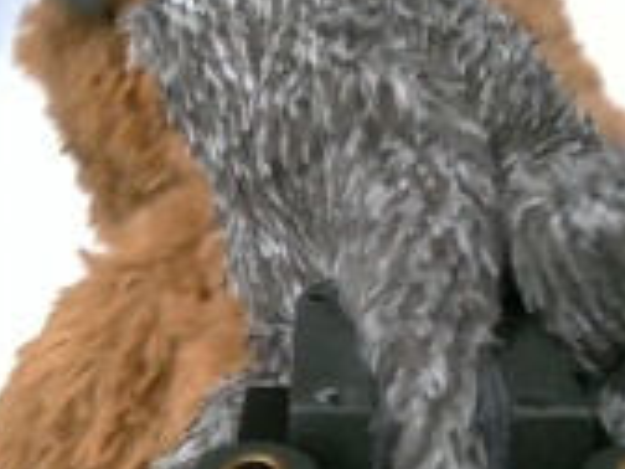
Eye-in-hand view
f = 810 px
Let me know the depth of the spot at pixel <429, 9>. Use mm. approx. 142 mm
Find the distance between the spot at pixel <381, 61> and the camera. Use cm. approx. 12.6 cm
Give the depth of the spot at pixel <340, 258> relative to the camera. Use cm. approx. 10.5 cm
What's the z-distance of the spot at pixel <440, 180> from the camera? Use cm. approx. 10.0 cm
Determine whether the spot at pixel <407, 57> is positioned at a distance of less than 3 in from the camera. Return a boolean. false
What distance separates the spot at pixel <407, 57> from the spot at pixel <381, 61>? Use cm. approx. 0.6 cm
